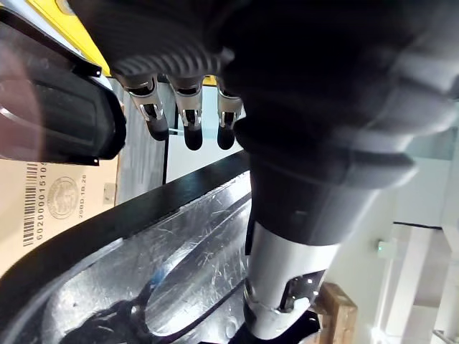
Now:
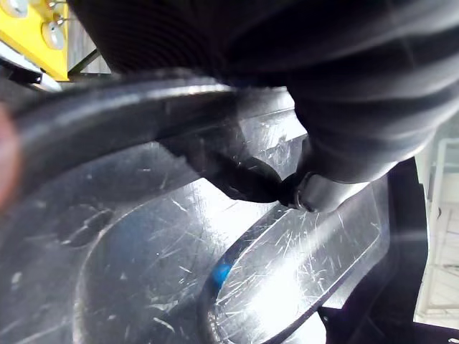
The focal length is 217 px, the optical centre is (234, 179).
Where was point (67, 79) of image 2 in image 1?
hidden
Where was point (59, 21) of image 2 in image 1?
hidden
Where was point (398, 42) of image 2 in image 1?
on the gripper
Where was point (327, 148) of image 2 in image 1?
on the gripper
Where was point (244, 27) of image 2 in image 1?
on the gripper
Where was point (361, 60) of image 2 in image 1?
on the gripper
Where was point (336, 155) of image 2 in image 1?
on the gripper
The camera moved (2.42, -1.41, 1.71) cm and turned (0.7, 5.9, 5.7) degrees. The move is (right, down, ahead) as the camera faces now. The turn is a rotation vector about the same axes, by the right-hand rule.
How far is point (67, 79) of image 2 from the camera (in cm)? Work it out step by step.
Match in image 1: hidden, so can't triangulate
Depth by eye ≈ 90.1 cm
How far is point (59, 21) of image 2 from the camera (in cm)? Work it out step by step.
Match in image 1: hidden, so can't triangulate
Depth by eye ≈ 83.0 cm
